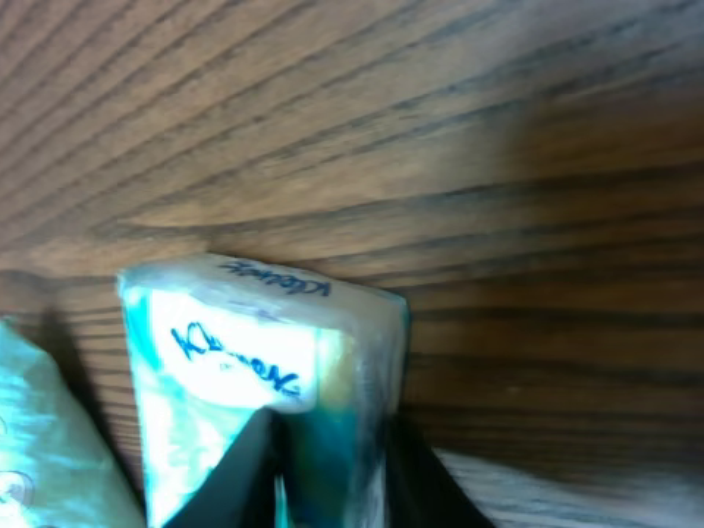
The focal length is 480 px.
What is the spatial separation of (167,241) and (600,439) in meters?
0.10

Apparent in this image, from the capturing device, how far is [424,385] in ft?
0.32

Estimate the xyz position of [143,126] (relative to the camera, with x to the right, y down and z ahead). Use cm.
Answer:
(-5.1, -3.3, 11.4)

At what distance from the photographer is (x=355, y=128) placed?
3.50 inches

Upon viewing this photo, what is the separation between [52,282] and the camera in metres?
0.15

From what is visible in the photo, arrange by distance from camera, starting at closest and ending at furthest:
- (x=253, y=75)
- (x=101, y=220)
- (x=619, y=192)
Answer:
(x=619, y=192) → (x=253, y=75) → (x=101, y=220)

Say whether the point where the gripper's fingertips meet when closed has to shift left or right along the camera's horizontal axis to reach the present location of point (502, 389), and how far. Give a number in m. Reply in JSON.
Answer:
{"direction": "right", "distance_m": 0.029}

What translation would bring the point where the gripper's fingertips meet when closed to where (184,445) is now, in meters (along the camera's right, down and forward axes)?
(-0.039, 0.008, 0.017)

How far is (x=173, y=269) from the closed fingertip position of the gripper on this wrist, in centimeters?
5.2

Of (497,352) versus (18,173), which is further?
(18,173)

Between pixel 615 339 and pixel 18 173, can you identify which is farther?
pixel 18 173

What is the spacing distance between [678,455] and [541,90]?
0.206ft

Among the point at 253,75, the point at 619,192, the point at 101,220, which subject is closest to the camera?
the point at 619,192

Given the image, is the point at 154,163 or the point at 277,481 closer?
the point at 277,481

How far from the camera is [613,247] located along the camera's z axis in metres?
0.07

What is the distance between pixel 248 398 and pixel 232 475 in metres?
0.03

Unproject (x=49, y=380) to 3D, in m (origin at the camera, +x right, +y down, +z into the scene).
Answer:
(-0.091, 0.035, 0.142)

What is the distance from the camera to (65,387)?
14.8cm

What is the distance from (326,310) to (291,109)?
1.60 inches

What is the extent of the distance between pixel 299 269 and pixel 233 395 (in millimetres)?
29

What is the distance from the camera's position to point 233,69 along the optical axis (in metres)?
0.10

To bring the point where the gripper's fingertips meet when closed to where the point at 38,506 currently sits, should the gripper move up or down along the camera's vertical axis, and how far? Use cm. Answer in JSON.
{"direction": "down", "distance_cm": 3.6}

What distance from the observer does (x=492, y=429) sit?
9.1 centimetres

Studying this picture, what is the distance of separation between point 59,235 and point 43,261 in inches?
0.59

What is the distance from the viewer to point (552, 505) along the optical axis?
0.295 feet

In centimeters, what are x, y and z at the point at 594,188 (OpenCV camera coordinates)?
(3.8, -1.2, 7.3)

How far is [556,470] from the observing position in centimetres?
8.8
